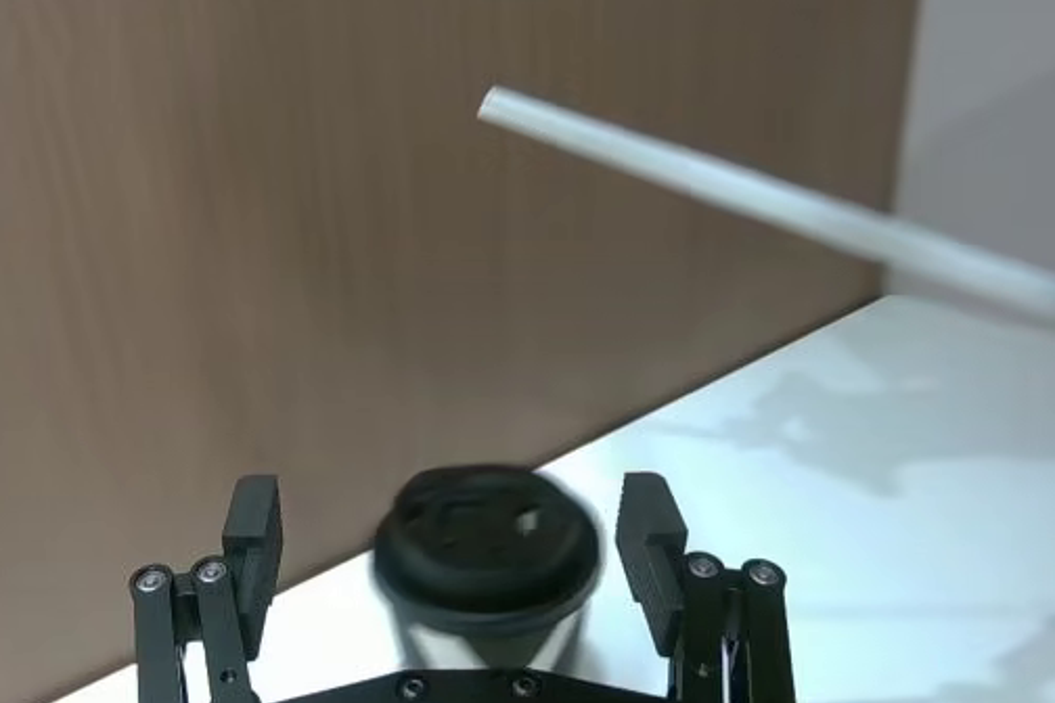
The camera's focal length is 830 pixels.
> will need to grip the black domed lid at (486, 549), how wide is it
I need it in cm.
I'd say 8.3 centimetres.
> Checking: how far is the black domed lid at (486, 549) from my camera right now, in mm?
Looks like 297 millimetres.
